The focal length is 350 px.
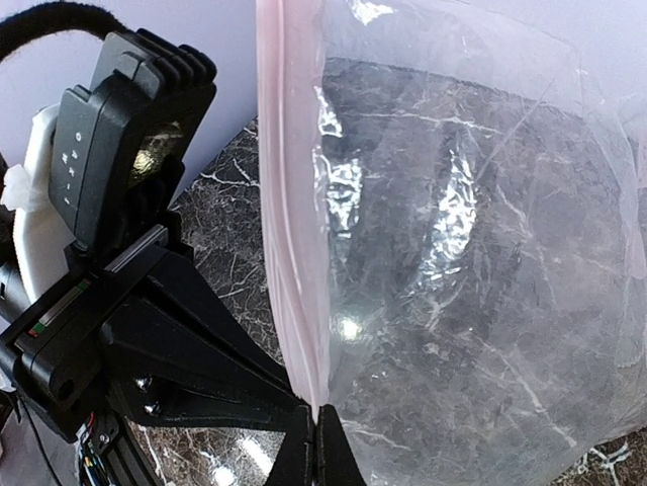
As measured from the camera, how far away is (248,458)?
1.024 feet

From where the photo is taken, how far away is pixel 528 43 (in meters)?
0.363

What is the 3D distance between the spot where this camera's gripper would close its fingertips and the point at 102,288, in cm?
8.2

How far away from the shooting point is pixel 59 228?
3.62 inches

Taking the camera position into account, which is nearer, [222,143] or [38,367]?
[38,367]

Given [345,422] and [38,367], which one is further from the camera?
[345,422]

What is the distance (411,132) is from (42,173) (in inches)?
18.12

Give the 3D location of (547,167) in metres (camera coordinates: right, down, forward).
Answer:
(0.284, -0.093, 0.350)

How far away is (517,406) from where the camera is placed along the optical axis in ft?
0.816

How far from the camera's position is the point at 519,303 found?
0.294 m

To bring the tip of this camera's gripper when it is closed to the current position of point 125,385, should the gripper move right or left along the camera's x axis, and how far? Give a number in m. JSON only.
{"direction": "left", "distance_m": 0.068}

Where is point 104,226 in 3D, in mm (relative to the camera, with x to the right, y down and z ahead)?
(-52, -4, 75)

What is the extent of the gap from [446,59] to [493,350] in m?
0.444

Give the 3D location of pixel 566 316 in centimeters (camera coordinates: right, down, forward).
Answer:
(24.3, 7.0, 26.7)

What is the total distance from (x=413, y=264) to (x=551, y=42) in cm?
36.3

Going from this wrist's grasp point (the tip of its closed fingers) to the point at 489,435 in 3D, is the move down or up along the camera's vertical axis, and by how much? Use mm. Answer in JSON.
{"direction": "down", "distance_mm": 117}

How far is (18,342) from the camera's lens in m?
0.076

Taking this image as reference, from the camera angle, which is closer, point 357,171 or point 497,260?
point 497,260

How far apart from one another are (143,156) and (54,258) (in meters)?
0.057

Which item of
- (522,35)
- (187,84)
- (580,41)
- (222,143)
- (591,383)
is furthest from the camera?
(222,143)

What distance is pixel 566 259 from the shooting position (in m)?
0.292

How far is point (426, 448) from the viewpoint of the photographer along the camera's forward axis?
26.2 centimetres

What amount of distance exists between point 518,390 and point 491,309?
0.084m

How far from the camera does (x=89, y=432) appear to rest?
1.256ft

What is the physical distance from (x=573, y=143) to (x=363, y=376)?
0.389 m

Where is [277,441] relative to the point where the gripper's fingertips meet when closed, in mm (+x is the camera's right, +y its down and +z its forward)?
(-38, 150, 219)

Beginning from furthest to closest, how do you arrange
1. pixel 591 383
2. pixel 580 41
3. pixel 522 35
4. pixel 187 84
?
pixel 522 35 → pixel 580 41 → pixel 591 383 → pixel 187 84
